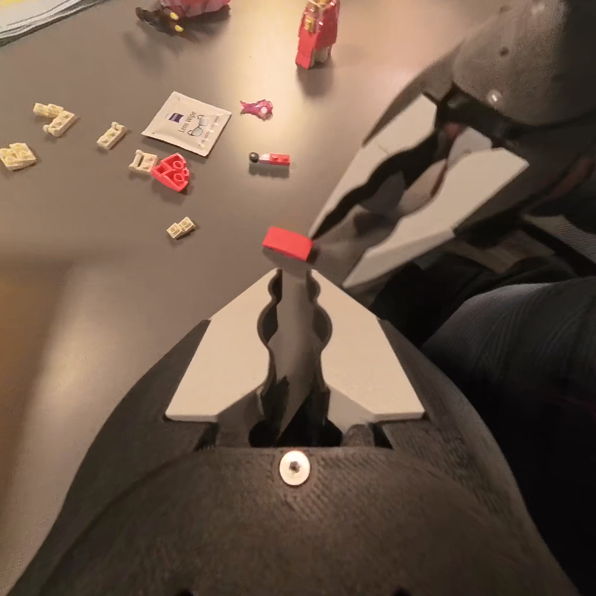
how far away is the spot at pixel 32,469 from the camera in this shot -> 4.8 inches
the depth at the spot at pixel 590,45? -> 4.2 inches
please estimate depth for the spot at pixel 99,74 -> 8.1 inches
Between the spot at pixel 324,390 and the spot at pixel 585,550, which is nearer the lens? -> the spot at pixel 324,390
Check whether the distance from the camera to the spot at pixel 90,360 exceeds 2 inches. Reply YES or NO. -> YES
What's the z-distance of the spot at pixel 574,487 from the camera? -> 4.9 inches
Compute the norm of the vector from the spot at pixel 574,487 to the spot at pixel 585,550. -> 1.0 inches
